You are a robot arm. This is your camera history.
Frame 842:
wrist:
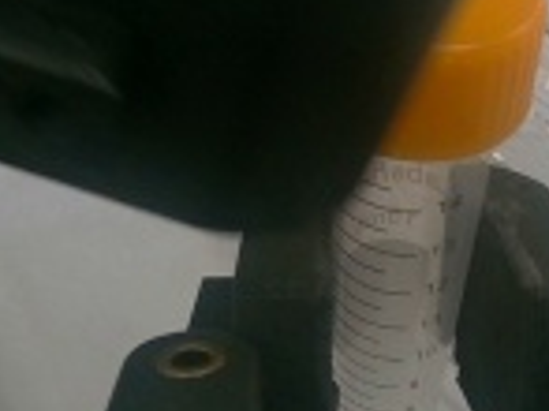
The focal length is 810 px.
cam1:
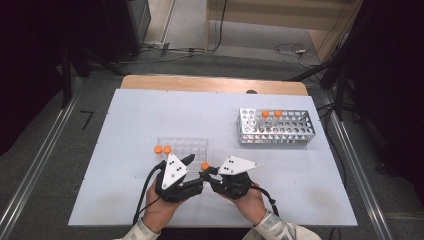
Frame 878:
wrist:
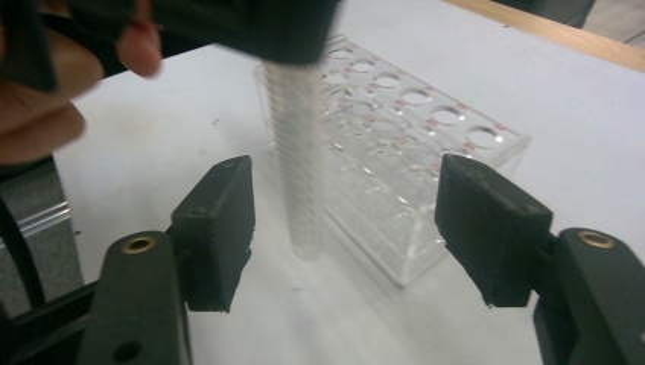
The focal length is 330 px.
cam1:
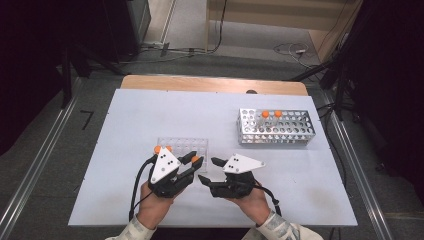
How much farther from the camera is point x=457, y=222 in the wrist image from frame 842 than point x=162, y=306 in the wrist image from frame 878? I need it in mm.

26 millimeters

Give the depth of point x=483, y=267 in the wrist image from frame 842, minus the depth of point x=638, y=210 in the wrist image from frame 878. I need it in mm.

-132 millimeters

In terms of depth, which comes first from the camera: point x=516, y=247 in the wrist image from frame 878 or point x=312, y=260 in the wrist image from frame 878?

point x=516, y=247 in the wrist image from frame 878

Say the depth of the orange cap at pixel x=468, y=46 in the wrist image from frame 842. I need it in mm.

61 millimeters

